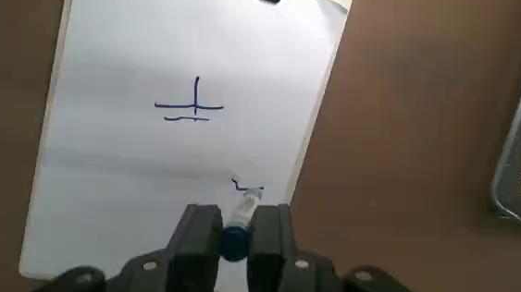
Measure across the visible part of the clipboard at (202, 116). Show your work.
True size ≈ 22.0 cm
Edge pixels: (49, 88), (309, 136)
Size in the image = sqrt((309 - 49)^2 + (136 - 88)^2) = 264 px
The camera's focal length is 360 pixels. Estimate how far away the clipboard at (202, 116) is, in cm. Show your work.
Depth = focal length * true size / size in the image = 360 * 22.0 / 264 = 30.0 cm
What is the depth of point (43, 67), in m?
0.276
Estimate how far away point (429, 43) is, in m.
0.336
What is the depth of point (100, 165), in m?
0.299
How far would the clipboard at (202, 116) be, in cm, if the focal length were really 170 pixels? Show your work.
Depth = focal length * true size / size in the image = 170 * 22.0 / 264 = 14.2 cm
